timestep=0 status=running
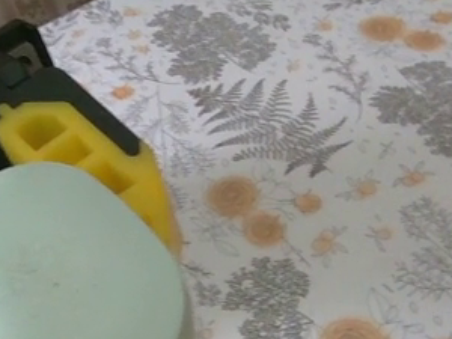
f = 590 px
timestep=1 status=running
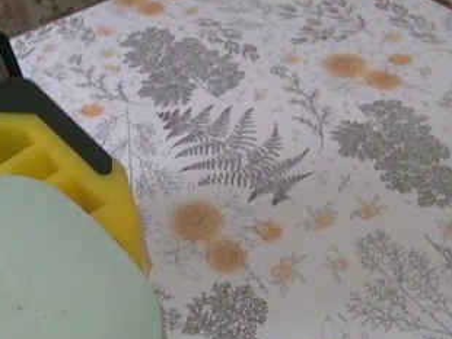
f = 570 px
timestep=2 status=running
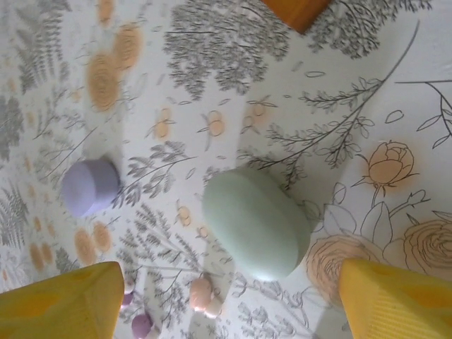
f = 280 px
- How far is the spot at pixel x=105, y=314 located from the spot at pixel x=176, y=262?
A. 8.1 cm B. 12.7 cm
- B
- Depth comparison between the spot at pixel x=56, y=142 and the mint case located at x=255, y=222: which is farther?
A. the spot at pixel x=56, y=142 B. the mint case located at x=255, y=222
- A
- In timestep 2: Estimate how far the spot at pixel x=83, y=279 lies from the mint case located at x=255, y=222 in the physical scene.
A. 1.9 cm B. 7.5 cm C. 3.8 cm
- B
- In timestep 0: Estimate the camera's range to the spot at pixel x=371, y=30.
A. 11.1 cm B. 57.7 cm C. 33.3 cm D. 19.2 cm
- B
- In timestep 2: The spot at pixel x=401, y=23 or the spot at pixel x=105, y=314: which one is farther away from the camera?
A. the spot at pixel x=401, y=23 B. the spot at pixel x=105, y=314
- A
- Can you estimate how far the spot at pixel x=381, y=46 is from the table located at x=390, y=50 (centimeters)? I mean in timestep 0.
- 1.1 cm.
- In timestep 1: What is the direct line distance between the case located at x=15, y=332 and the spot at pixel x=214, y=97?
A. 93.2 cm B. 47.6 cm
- B
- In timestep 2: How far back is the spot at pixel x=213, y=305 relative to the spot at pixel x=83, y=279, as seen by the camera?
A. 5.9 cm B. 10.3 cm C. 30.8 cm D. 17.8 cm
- B
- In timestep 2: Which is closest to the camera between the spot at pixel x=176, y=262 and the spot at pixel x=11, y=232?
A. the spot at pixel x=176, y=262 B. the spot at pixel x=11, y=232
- A
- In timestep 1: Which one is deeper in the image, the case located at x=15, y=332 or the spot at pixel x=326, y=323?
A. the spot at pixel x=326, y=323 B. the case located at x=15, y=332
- A
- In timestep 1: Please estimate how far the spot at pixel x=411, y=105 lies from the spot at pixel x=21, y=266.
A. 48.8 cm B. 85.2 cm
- A
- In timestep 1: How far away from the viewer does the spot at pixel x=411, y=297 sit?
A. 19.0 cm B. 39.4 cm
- B
